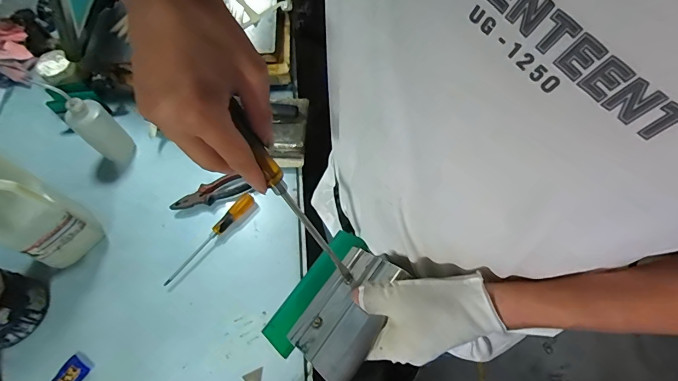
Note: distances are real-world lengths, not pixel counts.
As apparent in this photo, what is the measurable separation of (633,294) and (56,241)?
0.848 m

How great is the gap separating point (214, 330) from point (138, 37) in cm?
60.2

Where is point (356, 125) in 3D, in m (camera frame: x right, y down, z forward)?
(0.016, -0.058, 0.318)

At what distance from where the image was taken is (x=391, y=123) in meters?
0.270

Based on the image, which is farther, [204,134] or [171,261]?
[171,261]

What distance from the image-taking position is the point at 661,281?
282 mm

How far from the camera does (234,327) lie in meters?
0.687

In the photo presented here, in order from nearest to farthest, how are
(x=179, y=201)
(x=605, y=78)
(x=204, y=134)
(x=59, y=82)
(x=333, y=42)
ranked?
(x=605, y=78) → (x=204, y=134) → (x=333, y=42) → (x=179, y=201) → (x=59, y=82)

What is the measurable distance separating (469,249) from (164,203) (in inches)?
28.09

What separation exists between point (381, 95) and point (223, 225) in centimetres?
57.8

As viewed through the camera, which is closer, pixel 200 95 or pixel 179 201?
pixel 200 95

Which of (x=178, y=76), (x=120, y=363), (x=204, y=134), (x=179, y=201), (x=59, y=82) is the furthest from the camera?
(x=59, y=82)

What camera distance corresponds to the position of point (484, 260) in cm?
31.0

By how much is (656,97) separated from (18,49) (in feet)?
4.628

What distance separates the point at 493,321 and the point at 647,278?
0.125 meters

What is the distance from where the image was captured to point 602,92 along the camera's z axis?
0.152 metres

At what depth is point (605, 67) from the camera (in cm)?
14.6

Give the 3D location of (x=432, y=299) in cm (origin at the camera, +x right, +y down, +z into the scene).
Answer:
(8.1, 9.5, 30.8)

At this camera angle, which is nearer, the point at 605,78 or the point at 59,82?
the point at 605,78

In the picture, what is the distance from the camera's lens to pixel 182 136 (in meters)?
0.235

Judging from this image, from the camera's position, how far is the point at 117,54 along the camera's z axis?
115.9 centimetres

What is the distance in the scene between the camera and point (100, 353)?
0.668 meters

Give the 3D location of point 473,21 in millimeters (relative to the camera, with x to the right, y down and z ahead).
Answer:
(66, -82, 174)
